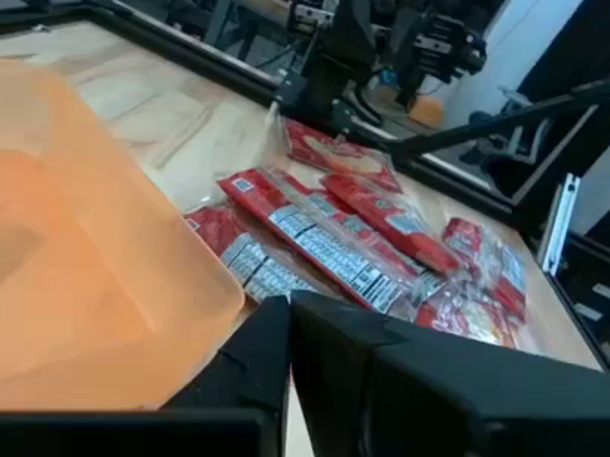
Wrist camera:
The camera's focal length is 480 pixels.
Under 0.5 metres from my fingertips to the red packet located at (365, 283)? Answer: yes
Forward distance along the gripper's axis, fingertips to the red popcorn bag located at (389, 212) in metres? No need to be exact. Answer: 0.38
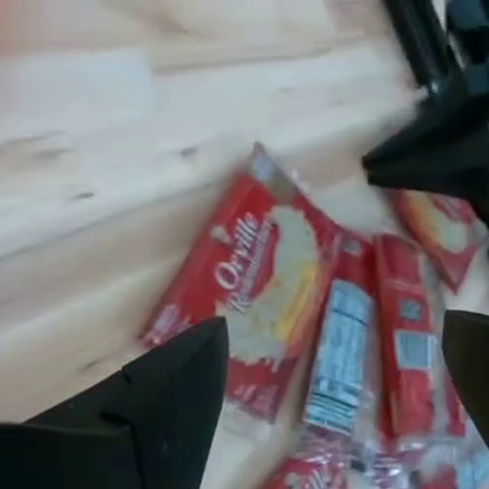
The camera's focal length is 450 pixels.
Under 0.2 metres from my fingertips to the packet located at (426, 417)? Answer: no
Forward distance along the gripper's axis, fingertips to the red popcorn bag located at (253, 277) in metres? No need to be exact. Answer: 0.18
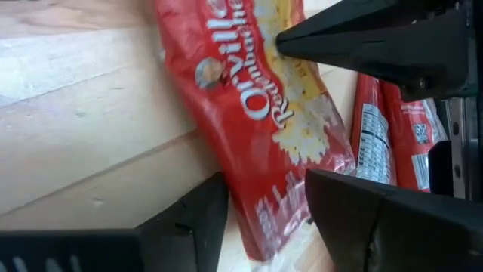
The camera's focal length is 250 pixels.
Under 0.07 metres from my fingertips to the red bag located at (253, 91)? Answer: yes
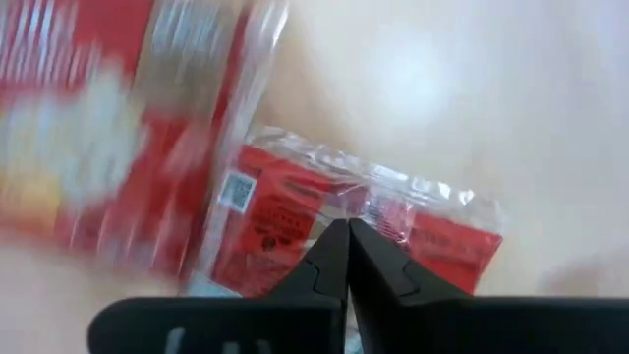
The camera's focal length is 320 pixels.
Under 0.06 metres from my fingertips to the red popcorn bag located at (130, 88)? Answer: no
